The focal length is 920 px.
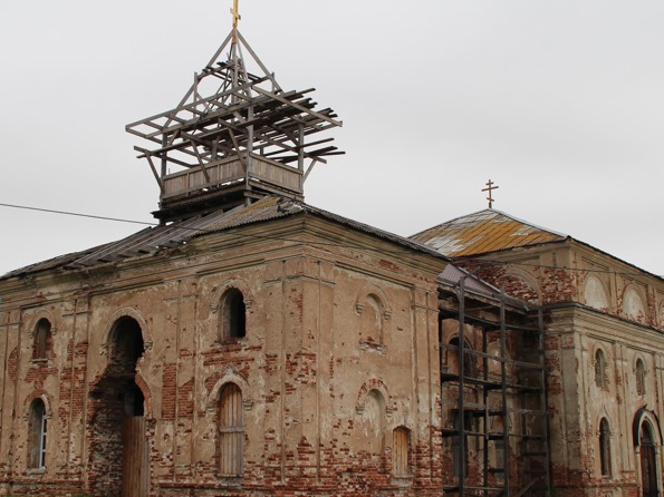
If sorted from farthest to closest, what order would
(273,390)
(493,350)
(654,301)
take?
(654,301)
(493,350)
(273,390)

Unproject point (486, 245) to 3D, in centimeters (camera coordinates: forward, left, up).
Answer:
(2887, -482, 9)

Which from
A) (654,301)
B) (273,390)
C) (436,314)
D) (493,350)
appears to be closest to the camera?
(273,390)

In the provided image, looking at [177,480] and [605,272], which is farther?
[605,272]

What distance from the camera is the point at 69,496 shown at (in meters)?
21.1

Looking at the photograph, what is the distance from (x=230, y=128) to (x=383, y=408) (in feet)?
28.5

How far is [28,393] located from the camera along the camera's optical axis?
75.5 ft

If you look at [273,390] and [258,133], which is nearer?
[273,390]

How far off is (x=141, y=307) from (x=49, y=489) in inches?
199

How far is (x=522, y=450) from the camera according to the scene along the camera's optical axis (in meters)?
25.9

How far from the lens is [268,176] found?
2347 cm

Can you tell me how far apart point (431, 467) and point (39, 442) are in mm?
9842

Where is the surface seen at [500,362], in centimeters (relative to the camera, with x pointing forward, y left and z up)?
(2499, -454, -308)

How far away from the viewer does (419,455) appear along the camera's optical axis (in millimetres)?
20055

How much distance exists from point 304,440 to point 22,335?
9814 millimetres

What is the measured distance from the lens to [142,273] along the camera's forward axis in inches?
829

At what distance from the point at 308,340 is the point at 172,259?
172 inches

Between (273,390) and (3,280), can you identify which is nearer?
(273,390)

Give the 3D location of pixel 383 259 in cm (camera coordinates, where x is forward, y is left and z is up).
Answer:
(2005, -112, -23)

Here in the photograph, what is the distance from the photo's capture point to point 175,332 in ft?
65.8

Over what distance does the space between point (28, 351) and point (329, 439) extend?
9.64 m

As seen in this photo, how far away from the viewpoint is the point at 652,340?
30.8 metres

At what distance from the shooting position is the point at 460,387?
22.3m
